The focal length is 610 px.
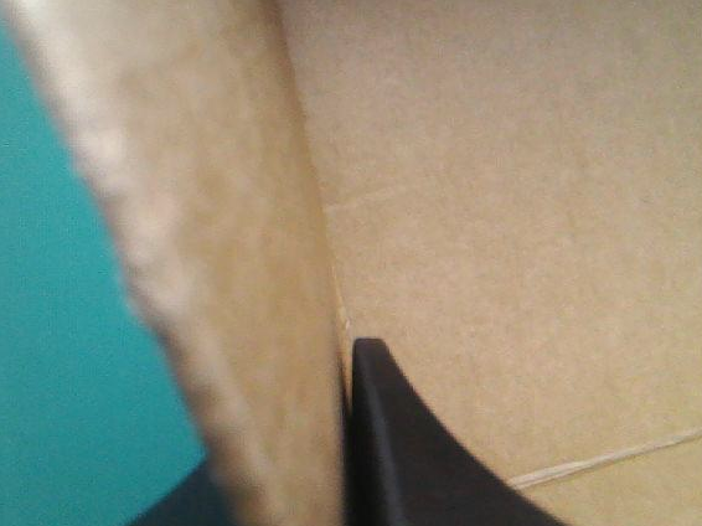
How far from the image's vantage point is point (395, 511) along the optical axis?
0.222ft

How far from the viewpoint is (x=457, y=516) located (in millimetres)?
66

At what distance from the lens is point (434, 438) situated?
84 mm

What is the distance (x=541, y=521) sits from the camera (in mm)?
65

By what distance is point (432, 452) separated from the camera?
0.081 meters

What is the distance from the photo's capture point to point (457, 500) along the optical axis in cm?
6.9

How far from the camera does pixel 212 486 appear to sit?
7.2cm

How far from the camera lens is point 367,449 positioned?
9.1 centimetres

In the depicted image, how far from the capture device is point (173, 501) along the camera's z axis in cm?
7.0
